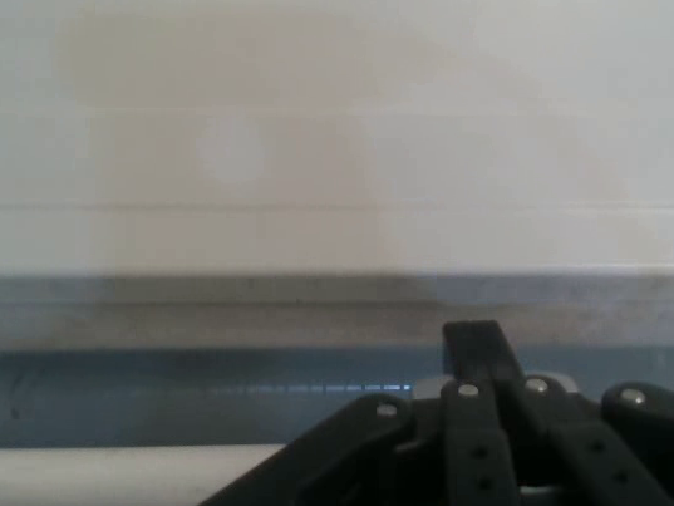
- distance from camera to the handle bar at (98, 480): 7 inches
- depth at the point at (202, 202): 8 inches
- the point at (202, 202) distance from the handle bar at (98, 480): 3 inches
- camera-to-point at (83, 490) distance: 7 inches
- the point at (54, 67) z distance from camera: 9 inches
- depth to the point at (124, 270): 8 inches
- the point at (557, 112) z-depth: 9 inches
